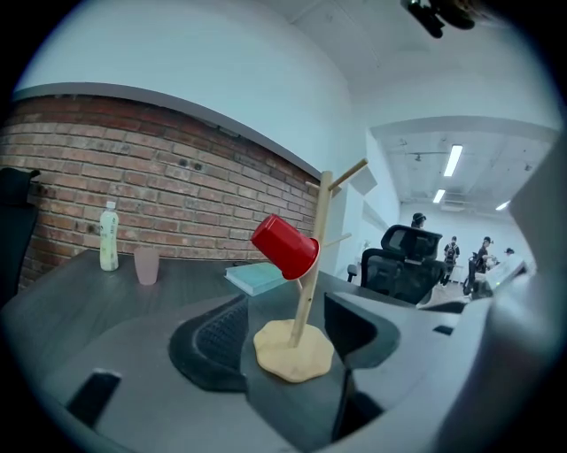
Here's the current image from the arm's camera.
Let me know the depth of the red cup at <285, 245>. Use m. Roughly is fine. 0.16m.
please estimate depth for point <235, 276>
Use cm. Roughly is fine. 45cm.
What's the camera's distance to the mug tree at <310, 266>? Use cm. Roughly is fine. 17cm.
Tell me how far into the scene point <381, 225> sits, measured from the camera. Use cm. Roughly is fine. 263cm.
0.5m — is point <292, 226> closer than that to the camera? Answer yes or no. No.
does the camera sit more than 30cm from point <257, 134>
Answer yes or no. Yes.
